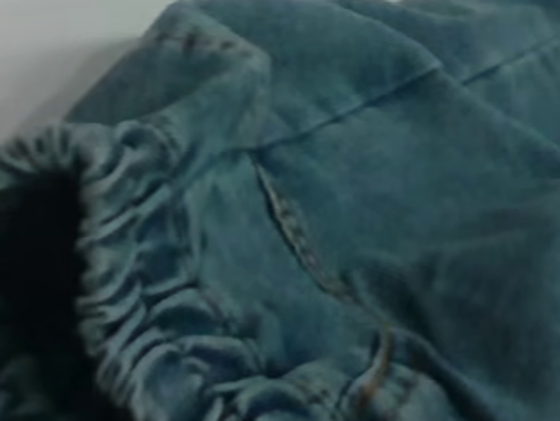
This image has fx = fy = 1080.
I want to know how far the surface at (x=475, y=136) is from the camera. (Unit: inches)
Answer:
14.9 inches
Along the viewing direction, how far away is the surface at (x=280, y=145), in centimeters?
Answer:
32.2 centimeters
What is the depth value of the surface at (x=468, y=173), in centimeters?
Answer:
36.4 centimeters
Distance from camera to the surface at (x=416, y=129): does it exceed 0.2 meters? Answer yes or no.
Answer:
yes
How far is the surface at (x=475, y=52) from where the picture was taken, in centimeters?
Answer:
42.2 centimeters
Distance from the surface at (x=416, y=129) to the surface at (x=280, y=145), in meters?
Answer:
0.062 meters
